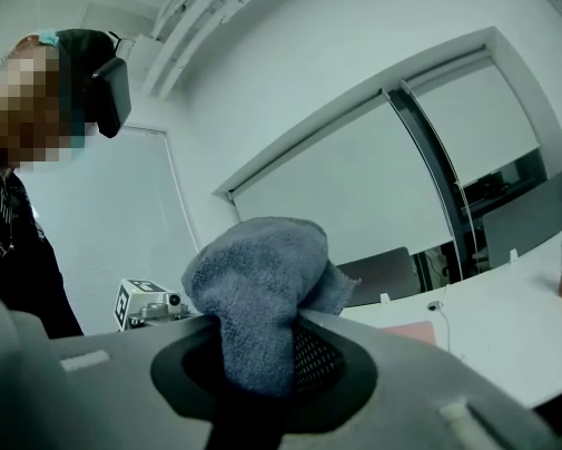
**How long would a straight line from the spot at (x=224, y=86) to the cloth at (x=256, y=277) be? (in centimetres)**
131.8

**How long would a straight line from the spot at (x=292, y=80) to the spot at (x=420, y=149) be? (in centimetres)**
66.6

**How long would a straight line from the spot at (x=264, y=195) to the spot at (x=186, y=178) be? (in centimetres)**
53.3

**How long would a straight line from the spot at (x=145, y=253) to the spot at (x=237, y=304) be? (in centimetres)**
90.7

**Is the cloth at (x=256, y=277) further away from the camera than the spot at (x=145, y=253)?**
no

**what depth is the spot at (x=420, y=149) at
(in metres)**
0.571

